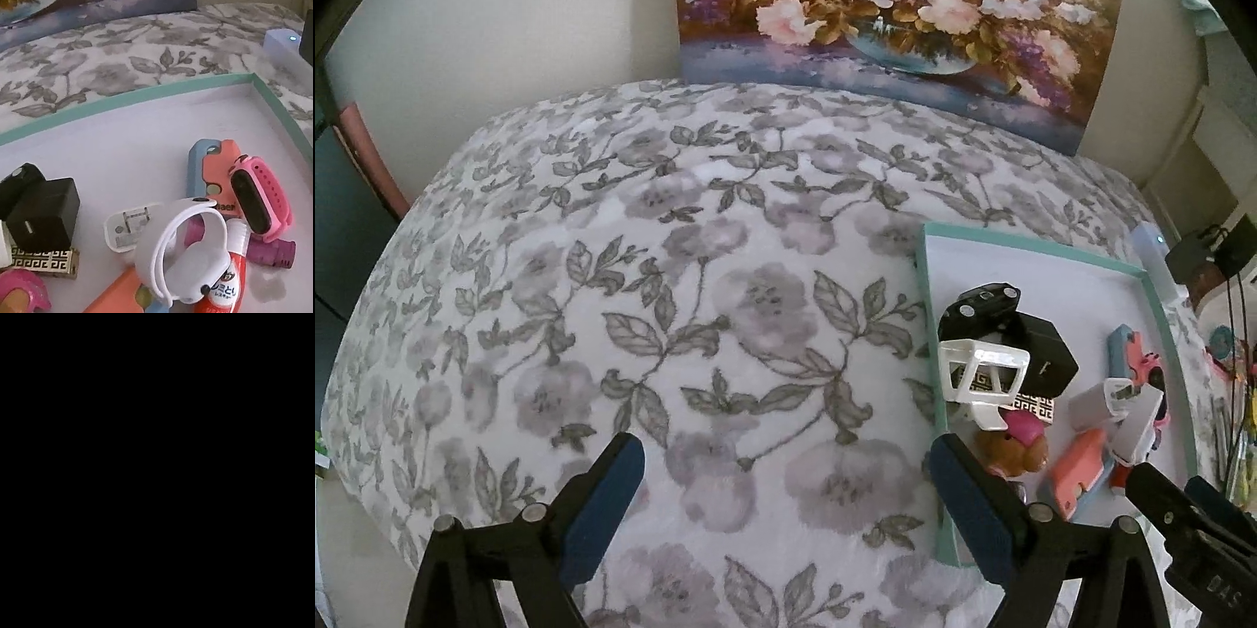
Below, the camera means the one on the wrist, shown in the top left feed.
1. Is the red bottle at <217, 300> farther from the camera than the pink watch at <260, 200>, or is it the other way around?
the pink watch
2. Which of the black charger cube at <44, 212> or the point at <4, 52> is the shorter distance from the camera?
the black charger cube at <44, 212>
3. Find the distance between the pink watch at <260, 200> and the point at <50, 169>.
about 0.18 meters
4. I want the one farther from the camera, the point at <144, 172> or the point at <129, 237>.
the point at <144, 172>
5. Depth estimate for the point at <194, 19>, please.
about 0.43 meters
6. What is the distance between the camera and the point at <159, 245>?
about 0.14 meters
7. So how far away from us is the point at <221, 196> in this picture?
about 0.20 meters
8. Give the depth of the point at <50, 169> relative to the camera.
about 0.25 meters
